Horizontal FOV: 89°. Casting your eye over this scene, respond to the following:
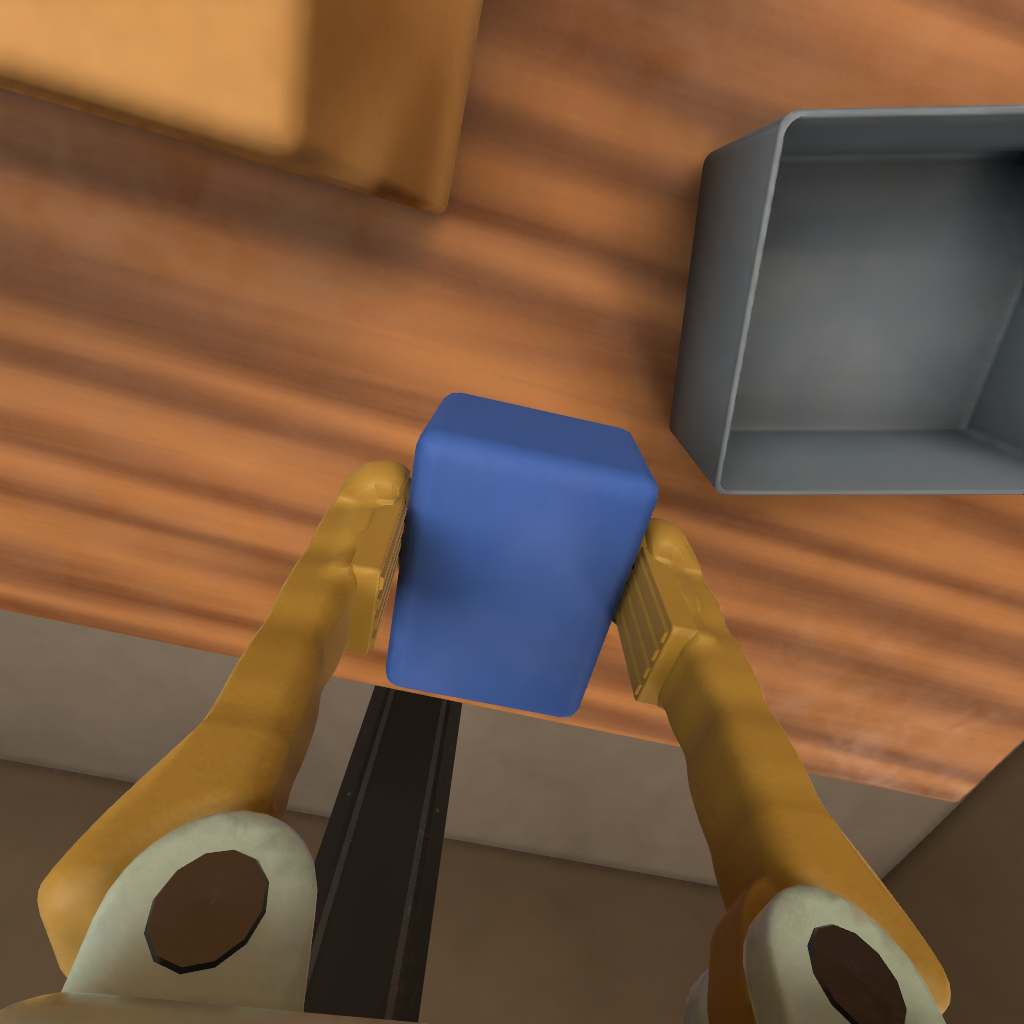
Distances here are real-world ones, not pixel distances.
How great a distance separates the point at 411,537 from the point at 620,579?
0.050m

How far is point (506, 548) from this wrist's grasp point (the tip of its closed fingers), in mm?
16

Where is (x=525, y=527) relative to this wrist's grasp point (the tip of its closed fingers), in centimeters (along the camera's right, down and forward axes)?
(0.2, -0.5, -1.9)

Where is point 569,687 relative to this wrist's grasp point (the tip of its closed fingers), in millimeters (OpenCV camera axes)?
(14, 38, 2)

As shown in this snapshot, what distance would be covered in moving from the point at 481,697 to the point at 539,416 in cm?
7.6

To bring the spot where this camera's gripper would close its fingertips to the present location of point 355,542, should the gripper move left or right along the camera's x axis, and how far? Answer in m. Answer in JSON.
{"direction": "left", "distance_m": 0.031}

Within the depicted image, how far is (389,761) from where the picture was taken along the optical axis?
58.7 cm

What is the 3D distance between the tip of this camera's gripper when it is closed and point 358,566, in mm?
50

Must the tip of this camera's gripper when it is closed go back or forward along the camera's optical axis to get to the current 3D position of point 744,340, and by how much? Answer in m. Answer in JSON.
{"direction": "forward", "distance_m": 0.054}

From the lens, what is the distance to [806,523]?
31.2cm

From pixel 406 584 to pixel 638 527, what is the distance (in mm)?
56

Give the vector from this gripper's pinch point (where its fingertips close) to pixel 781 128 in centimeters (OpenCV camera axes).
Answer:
(8.2, -12.6, 2.6)

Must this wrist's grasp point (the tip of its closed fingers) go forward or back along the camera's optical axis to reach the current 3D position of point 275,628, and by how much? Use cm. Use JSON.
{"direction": "back", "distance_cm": 5.6}

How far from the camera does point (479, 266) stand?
0.831 feet

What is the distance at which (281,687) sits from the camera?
0.231 feet

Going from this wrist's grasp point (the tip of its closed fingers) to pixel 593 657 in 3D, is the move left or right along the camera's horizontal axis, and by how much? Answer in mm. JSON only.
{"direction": "right", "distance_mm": 20}

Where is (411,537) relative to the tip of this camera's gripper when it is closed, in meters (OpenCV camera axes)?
(-0.024, -0.002, -0.016)

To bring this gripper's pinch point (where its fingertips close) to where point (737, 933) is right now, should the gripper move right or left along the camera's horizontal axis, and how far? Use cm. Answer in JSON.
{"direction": "right", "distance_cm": 2.6}

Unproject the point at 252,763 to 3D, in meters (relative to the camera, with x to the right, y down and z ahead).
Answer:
(-0.030, 0.029, 0.061)

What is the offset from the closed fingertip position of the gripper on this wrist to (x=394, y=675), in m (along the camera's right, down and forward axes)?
(-0.032, 0.035, 0.003)
